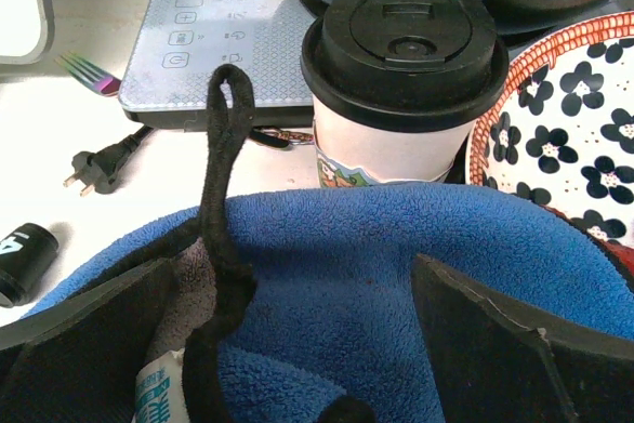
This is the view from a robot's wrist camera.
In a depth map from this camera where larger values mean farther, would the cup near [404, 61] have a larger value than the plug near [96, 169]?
no
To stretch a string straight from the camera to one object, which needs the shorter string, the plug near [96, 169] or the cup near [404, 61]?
the cup
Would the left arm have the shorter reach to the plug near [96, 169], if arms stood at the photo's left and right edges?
yes
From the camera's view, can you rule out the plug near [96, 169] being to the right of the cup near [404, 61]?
yes
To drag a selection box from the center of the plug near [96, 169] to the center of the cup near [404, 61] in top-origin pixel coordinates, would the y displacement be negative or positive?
negative
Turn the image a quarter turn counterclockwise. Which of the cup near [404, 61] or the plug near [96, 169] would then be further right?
the plug
